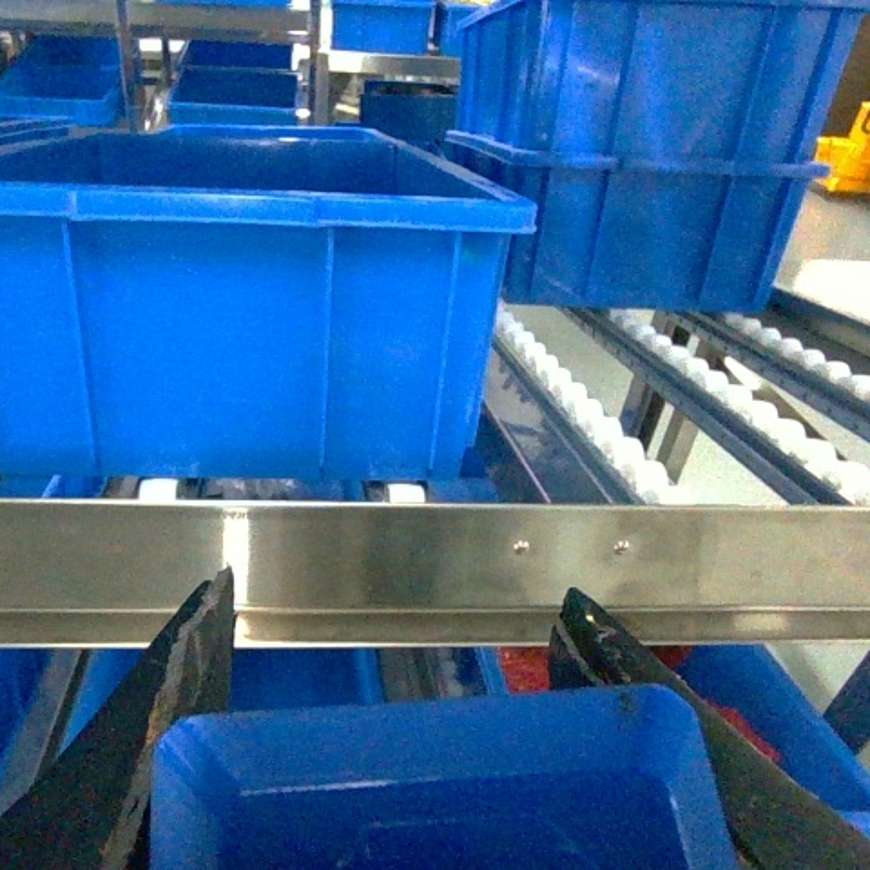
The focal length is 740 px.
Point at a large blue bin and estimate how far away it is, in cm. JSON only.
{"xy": [705, 80], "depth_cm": 74.7}
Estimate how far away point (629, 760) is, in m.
0.060
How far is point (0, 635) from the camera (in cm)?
40.1
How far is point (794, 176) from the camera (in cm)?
77.7
